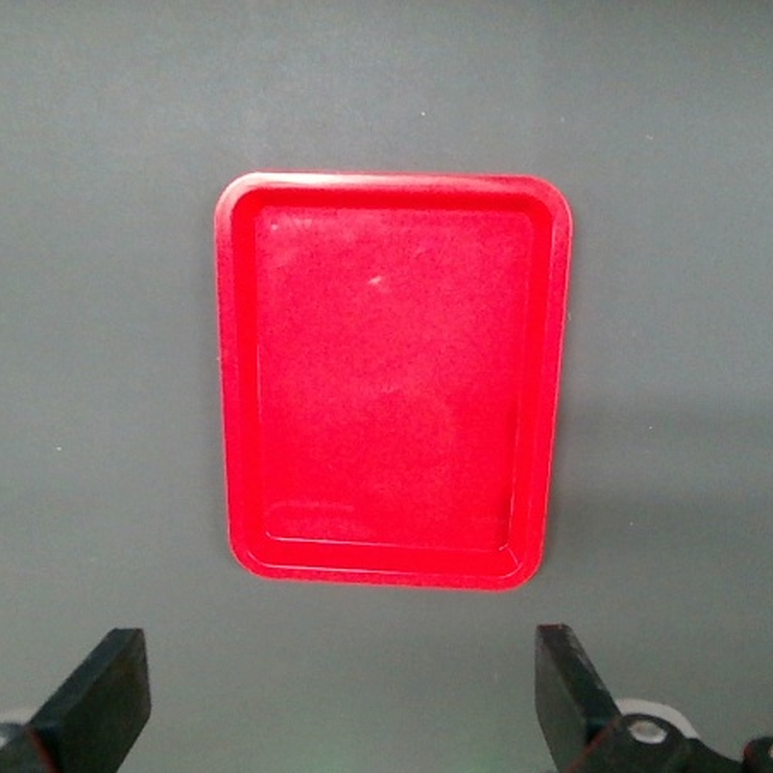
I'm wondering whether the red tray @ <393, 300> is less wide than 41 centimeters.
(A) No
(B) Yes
B
